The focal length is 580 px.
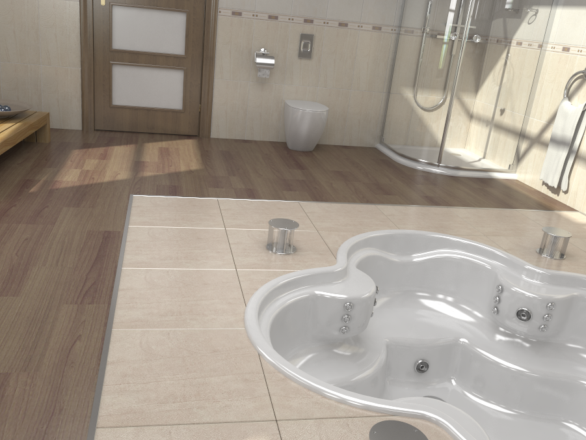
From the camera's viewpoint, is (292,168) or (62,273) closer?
(62,273)

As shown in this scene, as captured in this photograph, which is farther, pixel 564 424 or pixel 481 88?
pixel 481 88

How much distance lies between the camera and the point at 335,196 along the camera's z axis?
3753mm

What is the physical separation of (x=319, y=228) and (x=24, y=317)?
1627 millimetres

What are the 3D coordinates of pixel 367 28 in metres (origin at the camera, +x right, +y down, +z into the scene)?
(0.64, -1.64, 4.98)

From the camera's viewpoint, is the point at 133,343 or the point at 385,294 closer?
the point at 133,343

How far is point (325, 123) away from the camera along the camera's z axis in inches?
188

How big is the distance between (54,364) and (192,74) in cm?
350

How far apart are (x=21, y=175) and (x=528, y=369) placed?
3030mm

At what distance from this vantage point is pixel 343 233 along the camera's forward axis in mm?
3128

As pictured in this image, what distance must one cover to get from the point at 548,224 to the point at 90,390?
9.91 ft

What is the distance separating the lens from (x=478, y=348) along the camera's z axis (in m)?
2.92

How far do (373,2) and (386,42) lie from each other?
1.16ft

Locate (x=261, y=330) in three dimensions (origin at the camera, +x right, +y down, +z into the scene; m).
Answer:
(-0.12, 0.42, 2.18)

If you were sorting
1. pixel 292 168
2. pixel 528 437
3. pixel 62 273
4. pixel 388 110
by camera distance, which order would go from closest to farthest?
pixel 62 273
pixel 528 437
pixel 292 168
pixel 388 110

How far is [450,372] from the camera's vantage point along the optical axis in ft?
9.92

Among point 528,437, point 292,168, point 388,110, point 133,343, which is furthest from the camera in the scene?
point 388,110

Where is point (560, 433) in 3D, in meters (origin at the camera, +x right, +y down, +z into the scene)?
(1.26, 1.01, 2.74)

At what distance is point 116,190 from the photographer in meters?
3.40

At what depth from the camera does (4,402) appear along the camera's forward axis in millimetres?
1568

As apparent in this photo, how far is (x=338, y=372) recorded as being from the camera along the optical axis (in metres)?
2.58

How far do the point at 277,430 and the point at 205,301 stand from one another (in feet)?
2.49

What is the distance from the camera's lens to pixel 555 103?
14.2 ft
